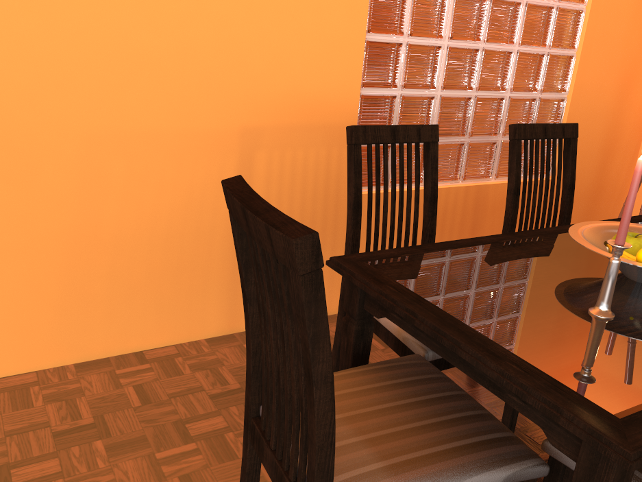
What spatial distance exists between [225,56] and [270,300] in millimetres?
1121

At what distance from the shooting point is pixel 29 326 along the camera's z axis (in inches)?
68.6

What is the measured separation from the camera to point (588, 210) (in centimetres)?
293

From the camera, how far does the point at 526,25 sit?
93.1 inches

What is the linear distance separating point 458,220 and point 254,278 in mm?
1687

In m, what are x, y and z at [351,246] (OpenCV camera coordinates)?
(0.08, 0.01, 1.56)

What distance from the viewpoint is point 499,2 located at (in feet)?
7.42

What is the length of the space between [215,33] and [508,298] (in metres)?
1.14

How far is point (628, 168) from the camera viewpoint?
2983 mm

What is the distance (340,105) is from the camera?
2040mm

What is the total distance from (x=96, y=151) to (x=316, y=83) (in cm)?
72

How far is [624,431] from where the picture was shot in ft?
2.48

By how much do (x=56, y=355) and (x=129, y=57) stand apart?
898mm

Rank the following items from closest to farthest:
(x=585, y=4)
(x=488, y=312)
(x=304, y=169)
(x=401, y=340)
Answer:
(x=488, y=312) < (x=401, y=340) < (x=304, y=169) < (x=585, y=4)

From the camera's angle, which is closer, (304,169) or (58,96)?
(58,96)

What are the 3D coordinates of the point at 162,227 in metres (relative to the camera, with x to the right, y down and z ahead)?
(-0.49, -0.04, 1.85)

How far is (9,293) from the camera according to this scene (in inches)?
66.3

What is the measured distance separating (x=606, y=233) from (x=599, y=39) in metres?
1.56

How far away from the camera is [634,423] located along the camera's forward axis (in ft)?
2.54

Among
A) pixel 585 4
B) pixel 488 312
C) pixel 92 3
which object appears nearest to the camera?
pixel 488 312

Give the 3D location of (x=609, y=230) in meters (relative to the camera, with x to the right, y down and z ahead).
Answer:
(0.65, -0.02, 1.38)

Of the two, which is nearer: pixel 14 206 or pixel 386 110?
pixel 14 206

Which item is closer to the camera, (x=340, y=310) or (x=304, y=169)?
(x=340, y=310)
